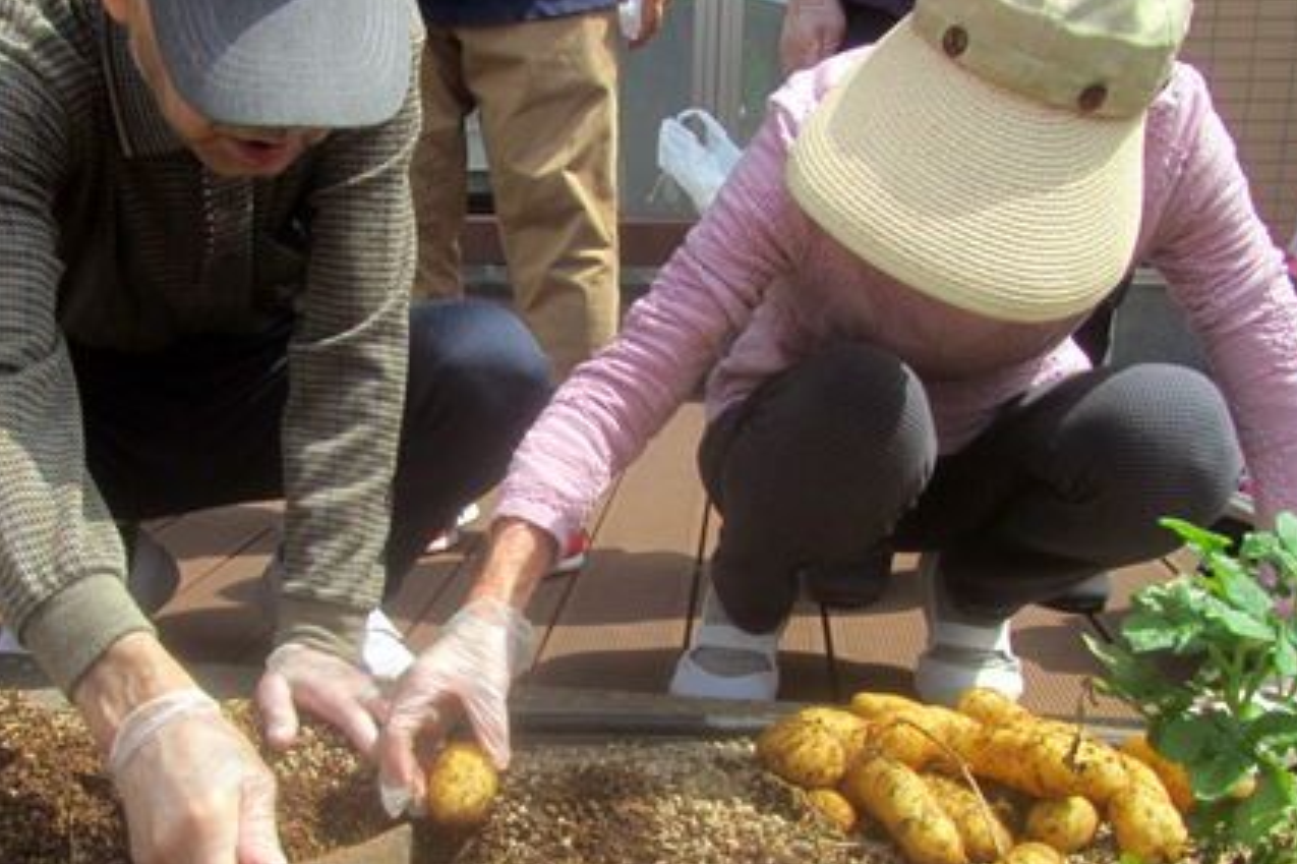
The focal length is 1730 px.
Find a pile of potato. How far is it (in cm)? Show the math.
Pixel: (993, 752)
Opposite edges: (758, 746), (1185, 825)
Span in the image = √((1185 - 758)² + (825 - 746)²) = 434 px
Physical span ≈ 33.7 cm
Depth = focal length × physical span / span in the image = 1730 × 33.7 / 434 = 134.3 cm
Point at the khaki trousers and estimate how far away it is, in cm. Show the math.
Pixel: (529, 169)
Opposite edges: (508, 25), (559, 380)
Span in the image = √((559 - 508)² + (380 - 25)²) = 359 px
Physical span ≈ 49.7 cm
Depth = focal length × physical span / span in the image = 1730 × 49.7 / 359 = 239.5 cm
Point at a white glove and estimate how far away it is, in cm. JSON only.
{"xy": [196, 804], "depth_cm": 118.6}
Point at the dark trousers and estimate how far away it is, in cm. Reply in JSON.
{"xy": [187, 435], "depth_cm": 181.8}
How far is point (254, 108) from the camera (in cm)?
125.9
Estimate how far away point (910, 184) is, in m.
1.283
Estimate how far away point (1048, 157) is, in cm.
128.3
